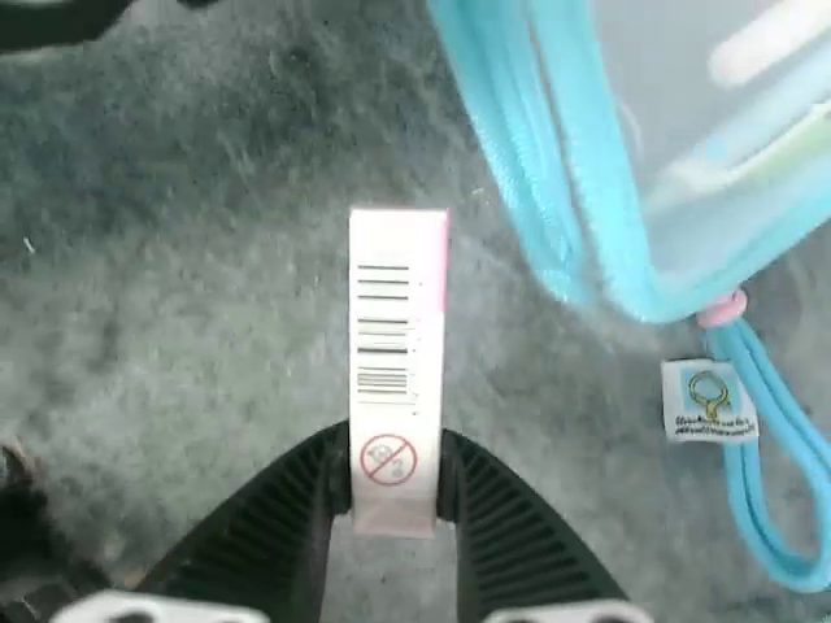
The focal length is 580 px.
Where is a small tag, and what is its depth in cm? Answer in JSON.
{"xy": [709, 403], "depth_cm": 20.7}
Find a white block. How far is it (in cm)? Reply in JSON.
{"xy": [397, 338], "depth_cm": 10.3}
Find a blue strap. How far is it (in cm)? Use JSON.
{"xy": [744, 500], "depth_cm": 21.9}
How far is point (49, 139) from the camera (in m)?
0.17
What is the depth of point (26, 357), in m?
0.19
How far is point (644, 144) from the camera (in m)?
0.18
